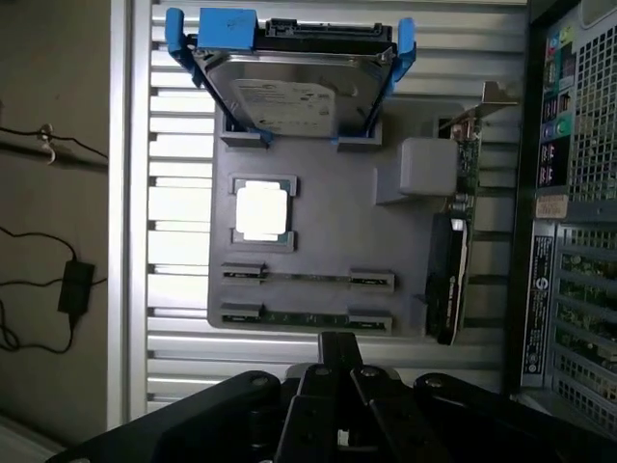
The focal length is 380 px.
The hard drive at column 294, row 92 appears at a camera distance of 22.0 cm.
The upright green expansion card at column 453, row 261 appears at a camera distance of 25.8 cm.
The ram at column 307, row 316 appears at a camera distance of 33.3 cm.
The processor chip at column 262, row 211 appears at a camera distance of 31.7 cm.
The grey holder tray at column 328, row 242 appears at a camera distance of 33.1 cm.
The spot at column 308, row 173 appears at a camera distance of 32.9 cm.
